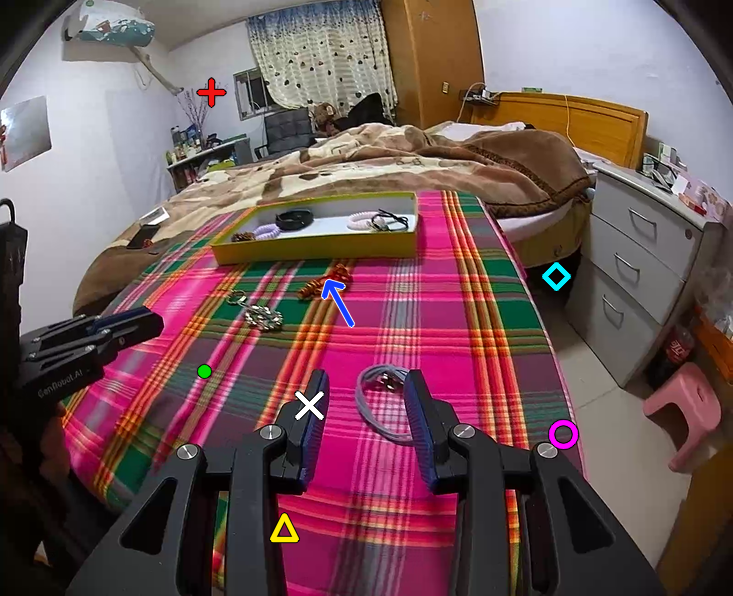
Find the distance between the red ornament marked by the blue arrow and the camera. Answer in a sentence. The distance between the lens and the red ornament marked by the blue arrow is 286 mm.
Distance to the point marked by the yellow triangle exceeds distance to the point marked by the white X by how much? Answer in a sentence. Measured from the camera, the point marked by the yellow triangle sits behind the point marked by the white X by 23 mm.
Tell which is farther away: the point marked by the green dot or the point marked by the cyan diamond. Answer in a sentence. Of the point marked by the green dot and the point marked by the cyan diamond, the more remote from the camera is the point marked by the cyan diamond.
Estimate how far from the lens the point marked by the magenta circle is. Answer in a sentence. The range from the camera to the point marked by the magenta circle is 133 mm.
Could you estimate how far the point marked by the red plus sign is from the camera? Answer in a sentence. The distance from the camera to the point marked by the red plus sign is 1889 mm.
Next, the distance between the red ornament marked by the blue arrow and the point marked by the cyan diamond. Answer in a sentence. The straight-line distance between the red ornament marked by the blue arrow and the point marked by the cyan diamond is 1071 mm.
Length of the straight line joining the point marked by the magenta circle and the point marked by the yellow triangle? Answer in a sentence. In the real scene, the point marked by the magenta circle and the point marked by the yellow triangle are separated by 177 mm, point to point.
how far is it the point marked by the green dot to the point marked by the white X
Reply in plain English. Straight-line distance, the point marked by the green dot to the point marked by the white X: 174 mm.
